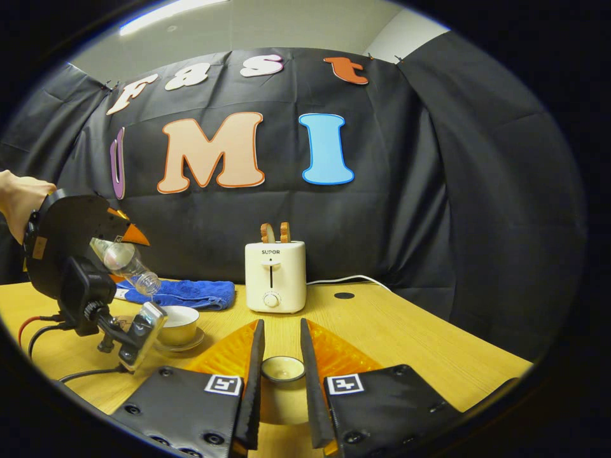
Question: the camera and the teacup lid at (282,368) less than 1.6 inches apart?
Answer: Nope.

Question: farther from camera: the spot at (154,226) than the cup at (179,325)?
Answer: Yep.

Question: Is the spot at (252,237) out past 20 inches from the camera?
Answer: Yep.

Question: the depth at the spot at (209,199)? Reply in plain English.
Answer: The spot at (209,199) appears at a camera distance of 23.8 inches.

